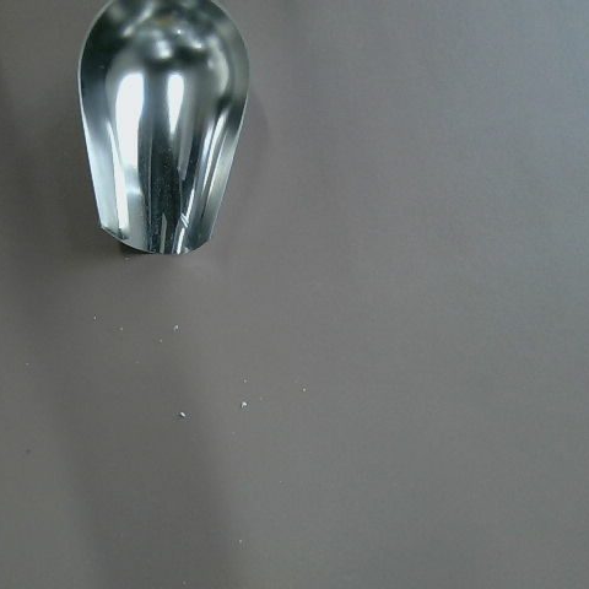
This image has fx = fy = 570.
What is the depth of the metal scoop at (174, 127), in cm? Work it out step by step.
Real size ~ 8.9 cm
Edge pixels: (84, 127), (241, 127)
Size in pixels = 241 - 84 = 157 px
Distance = focal length * real size / size in pixels = 570 * 8.9 / 157 = 32.3 cm
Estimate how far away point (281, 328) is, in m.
0.35
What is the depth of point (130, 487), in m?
0.36
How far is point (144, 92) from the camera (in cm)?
32.5
